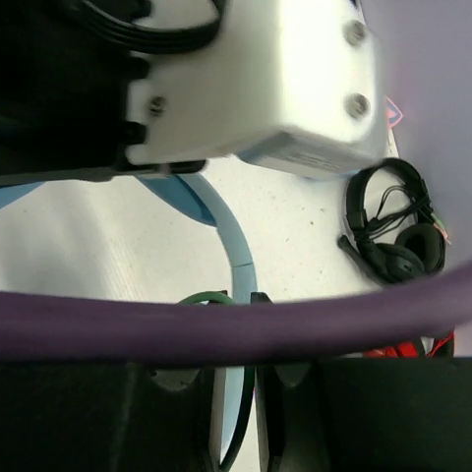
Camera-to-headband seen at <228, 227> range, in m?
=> ~0.184 m
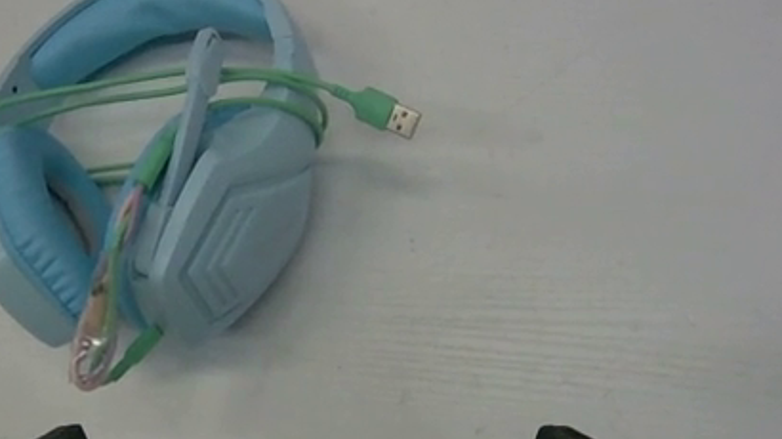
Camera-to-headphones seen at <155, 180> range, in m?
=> ~0.305 m
